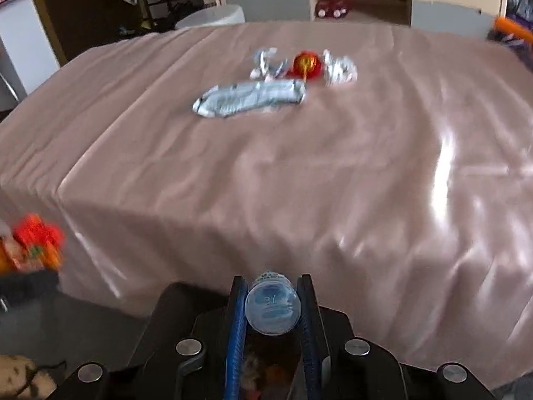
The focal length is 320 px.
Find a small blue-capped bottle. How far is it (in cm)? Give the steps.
Pixel: (272, 302)
Edge pixels: (263, 335), (284, 275)
Apparent size = sqrt((284 - 263)**2 + (335 - 275)**2) = 64 px
Real size ~ 2.2 cm
Distance from the camera = focal length * real size / apparent size = 320 * 2.2 / 64 = 11.0 cm
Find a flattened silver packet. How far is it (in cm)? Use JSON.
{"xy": [251, 97], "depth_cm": 35.3}
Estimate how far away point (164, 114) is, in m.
0.383
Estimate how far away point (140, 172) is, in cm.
31.1
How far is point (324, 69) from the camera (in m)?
0.384
